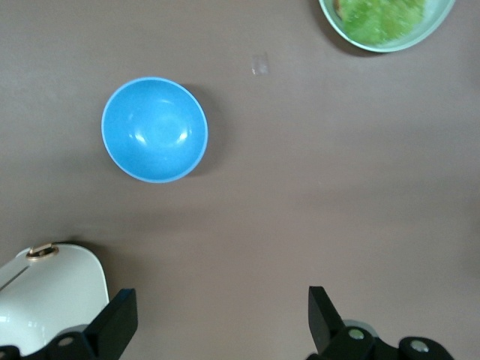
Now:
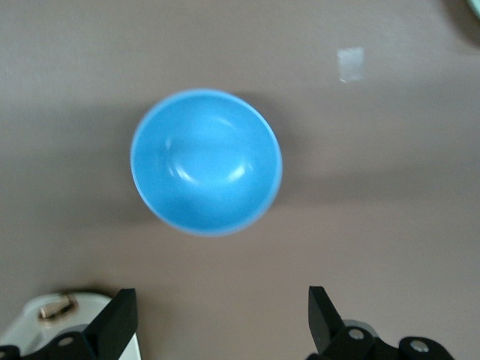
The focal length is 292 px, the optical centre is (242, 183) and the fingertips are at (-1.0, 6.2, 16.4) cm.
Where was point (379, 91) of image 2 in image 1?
[282, 83]
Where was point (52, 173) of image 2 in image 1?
[42, 143]
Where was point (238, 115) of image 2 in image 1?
[178, 96]
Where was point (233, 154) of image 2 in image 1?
[176, 125]
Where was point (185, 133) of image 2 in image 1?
[141, 109]
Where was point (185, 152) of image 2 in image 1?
[142, 124]
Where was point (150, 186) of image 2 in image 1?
[117, 148]
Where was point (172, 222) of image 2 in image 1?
[134, 174]
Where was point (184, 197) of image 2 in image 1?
[143, 156]
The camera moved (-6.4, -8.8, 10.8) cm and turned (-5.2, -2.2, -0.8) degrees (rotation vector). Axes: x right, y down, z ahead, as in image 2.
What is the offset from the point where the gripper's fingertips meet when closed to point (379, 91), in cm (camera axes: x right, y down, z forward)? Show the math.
Same point in image 1: (282, 83)
Lens distortion: small
Without the rotation = (282, 83) rotated by (5.2, 2.2, 0.8) degrees = (297, 52)
Shift in x = 297 - 379 = -82 px
Pixels from centre = 297 - 242 = 55 px
Depth = (focal length × move right - pixels from centre × move ahead) / shift = (292 × (-6.4) - 55 × 10.8) / (-82) = (-1868.8 - 594) / (-82) = -2462.8 / (-82) = 30.0 cm
Right of the camera = (x - centre x) × depth / focal length = (379 - 242) × 30.0 / 292 = 14.1 cm
Down from the camera = (y - centre y) × depth / focal length = (91 - 183) × 30.0 / 292 = -9.5 cm
From the fingertips = (right, down, depth) - fingertips = (14.1, -9.5, 30.0) - (-1.0, 6.2, 16.4) = (15.1, -15.7, 13.6) cm
Between the fingers? no
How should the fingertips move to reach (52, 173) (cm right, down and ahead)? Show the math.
Same point in image 1: (42, 143)
Lens distortion: small
Without the rotation = (42, 143) rotated by (5.2, 2.2, 0.8) degrees = (56, 114)
Shift in y = 114 - 173 = -59 px
Pixels from centre = 114 - 183 = -69 px
Depth = (focal length × move down - pixels from centre × move ahead) / shift = (292 × (-8.8) - (-69) × 10.8) / (-59) = (-2569.6 - (-745.2)) / (-59) = -1824.4 / (-59) = 30.9 cm
Right of the camera ≈ -20.3 cm
Down from the camera ≈ -1.0 cm
From the fingertips = (right, down, depth) - fingertips = (-20.3, -1.0, 30.9) - (-1.0, 6.2, 16.4) = (-19.3, -7.2, 14.5) cm
Between the fingers? no
